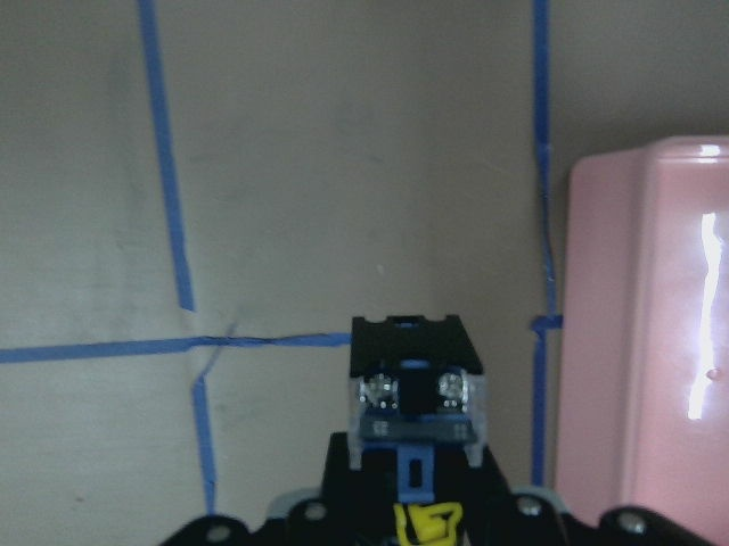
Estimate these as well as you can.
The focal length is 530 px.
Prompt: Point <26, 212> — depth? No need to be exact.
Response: Approx. 33 cm

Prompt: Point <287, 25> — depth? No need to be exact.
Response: Approx. 31 cm

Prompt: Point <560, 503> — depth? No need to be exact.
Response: Approx. 12 cm

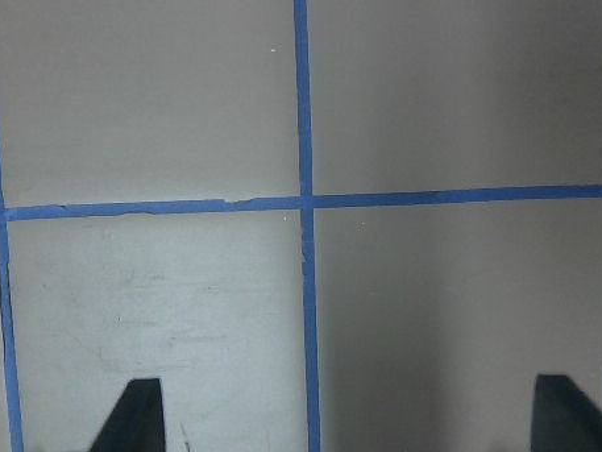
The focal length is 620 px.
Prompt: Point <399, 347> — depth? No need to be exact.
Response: Approx. 48 cm

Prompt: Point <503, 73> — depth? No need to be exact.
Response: Approx. 46 cm

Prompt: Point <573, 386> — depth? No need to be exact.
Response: Approx. 13 cm

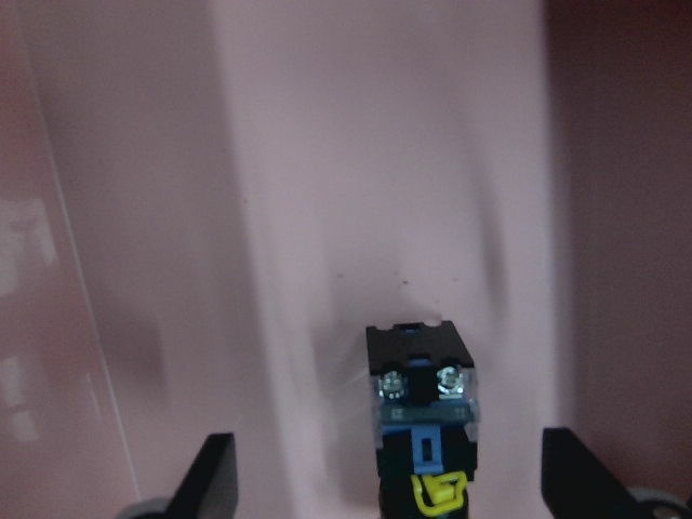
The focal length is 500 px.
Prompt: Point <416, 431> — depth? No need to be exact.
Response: Approx. 14 cm

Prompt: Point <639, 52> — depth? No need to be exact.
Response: Approx. 15 cm

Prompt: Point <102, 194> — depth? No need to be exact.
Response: Approx. 16 cm

